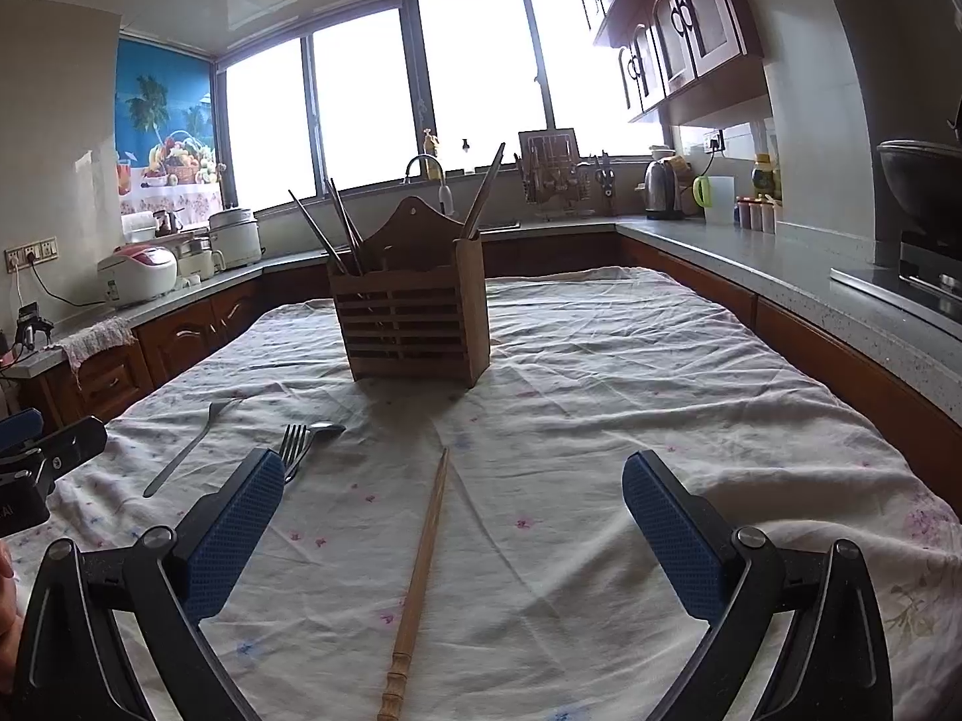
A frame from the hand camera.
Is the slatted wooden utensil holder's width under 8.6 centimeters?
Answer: no
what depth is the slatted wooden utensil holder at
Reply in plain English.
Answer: Approximately 38.9 centimeters.
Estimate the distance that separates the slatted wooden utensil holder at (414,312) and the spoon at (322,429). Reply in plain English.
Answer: The distance is about 14.0 centimeters.
